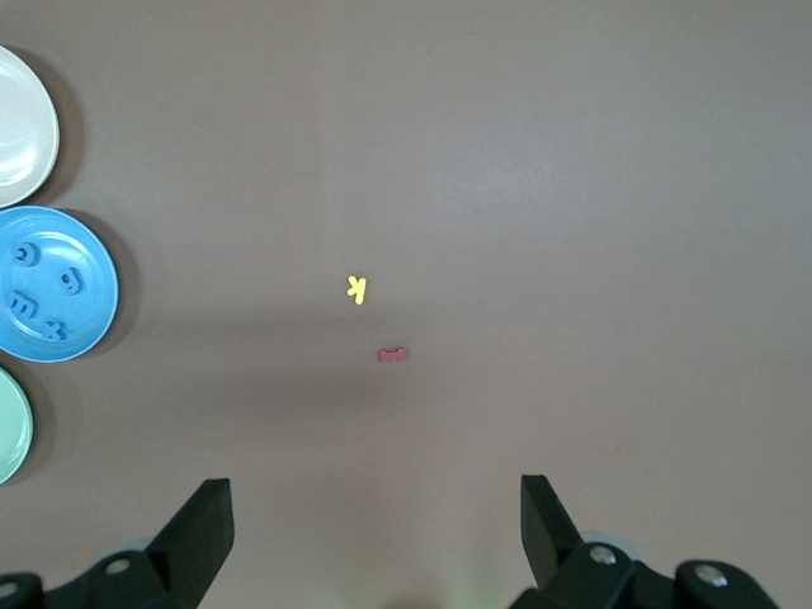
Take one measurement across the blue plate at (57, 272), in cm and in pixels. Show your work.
Real size ~ 19.0 cm
Opposite edges: (58, 211), (58, 360)
Size in the image = 360 - 211 = 149 px
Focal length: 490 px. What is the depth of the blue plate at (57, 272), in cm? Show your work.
Depth = focal length * real size / size in the image = 490 * 19.0 / 149 = 62.5 cm
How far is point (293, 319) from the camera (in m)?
0.639
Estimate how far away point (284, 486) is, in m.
0.674
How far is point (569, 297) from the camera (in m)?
0.628
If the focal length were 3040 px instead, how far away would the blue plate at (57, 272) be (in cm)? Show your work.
Depth = focal length * real size / size in the image = 3040 * 19.0 / 149 = 387.7 cm
